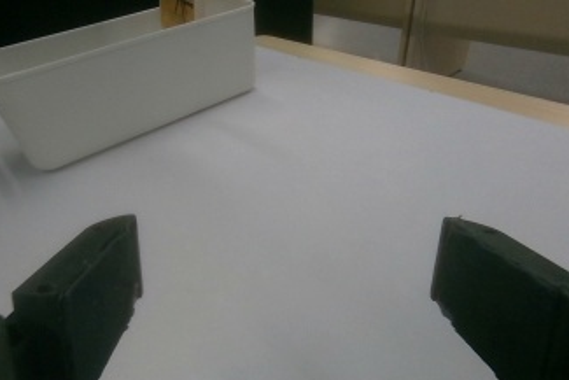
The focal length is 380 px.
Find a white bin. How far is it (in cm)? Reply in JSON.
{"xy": [88, 84], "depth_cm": 33.8}
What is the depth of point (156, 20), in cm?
44.9
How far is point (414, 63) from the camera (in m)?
1.762
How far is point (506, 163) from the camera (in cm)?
30.5
